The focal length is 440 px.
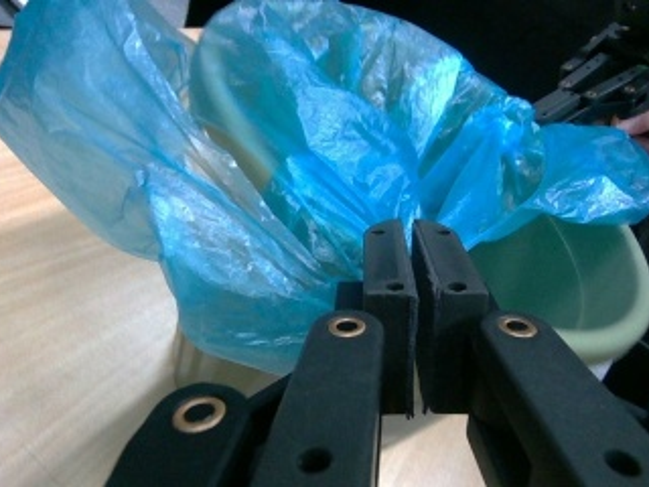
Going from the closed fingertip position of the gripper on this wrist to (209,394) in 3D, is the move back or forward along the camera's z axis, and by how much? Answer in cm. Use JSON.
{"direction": "back", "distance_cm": 5.1}

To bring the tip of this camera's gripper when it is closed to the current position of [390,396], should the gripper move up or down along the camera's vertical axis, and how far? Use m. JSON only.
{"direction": "down", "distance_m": 0.020}

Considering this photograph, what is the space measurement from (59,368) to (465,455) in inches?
10.67

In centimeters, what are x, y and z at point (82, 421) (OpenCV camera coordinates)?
(-12.7, 9.4, 24.4)

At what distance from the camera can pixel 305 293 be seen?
116 mm

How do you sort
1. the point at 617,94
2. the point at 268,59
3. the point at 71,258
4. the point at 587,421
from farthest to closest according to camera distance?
1. the point at 71,258
2. the point at 617,94
3. the point at 268,59
4. the point at 587,421

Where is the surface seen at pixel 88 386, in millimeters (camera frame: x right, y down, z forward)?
(-131, 80, 257)

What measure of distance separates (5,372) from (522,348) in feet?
0.90

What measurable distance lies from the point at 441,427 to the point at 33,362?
267mm

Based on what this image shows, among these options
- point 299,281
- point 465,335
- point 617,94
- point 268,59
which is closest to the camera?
point 465,335

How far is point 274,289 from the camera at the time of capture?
11.6 cm

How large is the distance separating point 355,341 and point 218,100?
0.10 m

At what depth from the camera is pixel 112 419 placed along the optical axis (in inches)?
9.84

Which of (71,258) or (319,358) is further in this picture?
(71,258)

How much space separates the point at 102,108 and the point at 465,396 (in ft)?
0.40

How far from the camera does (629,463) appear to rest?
0.04 m

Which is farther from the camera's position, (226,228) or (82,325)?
(82,325)

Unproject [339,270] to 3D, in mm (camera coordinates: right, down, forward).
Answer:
(4, 7, 121)

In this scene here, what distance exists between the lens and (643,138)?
0.31m

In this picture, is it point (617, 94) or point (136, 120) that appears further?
point (617, 94)

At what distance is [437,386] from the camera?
0.261ft

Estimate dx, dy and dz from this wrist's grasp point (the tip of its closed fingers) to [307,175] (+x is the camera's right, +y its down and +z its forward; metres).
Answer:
(-0.025, -0.028, 0.019)

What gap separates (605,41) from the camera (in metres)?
0.29

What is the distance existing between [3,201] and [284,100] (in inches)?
10.42

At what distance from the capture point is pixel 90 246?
1.044 ft

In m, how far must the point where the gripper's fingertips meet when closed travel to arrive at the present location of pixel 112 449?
0.21

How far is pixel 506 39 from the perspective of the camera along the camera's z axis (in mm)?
1163
